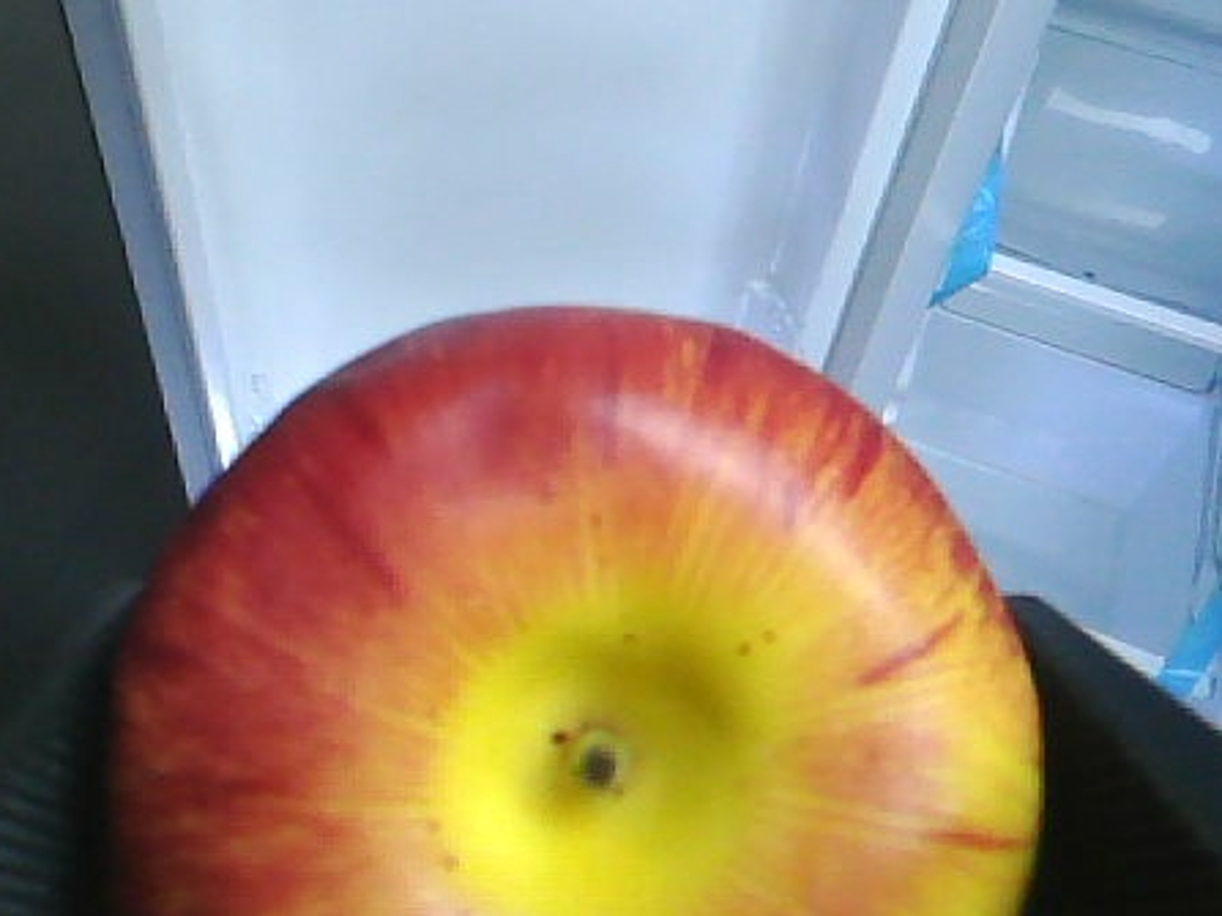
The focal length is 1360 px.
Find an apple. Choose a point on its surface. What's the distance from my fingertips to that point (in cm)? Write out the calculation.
Where the fingertips would meet: pixel (568, 682), depth ≈ 12.0 cm
Apple: pixel (580, 671), depth ≈ 9.5 cm
Forward = object depth − fingertip depth = 9.5 − 12.0 = -2.5 cm
Right of the fingertips ≈ 0.1 cm
Down from the fingertips ≈ -0.7 cm
Straight-line distance = √(forward² + right² + down²) = √((-2.5)² + 0.1² + (-0.7)²) = 2.6 cm
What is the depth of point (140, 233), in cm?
55.3
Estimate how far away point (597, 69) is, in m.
0.553
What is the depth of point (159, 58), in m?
0.458
